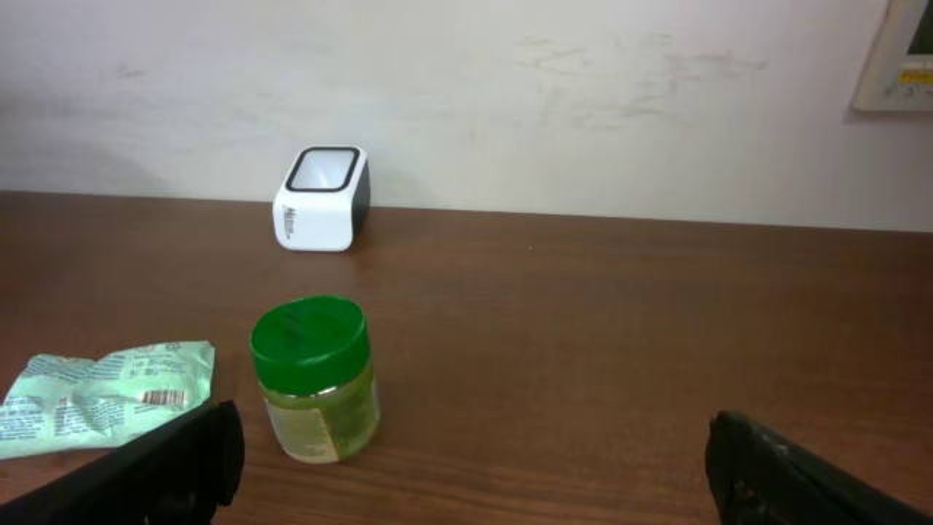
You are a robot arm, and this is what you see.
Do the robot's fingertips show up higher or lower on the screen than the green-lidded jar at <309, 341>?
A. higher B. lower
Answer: B
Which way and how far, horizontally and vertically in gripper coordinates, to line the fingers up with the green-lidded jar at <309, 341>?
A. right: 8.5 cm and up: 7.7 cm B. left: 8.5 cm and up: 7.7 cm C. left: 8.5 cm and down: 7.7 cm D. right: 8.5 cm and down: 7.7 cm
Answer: C
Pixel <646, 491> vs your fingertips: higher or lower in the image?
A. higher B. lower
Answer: B
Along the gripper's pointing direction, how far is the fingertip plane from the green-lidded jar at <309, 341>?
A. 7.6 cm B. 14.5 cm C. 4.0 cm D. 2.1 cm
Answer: B
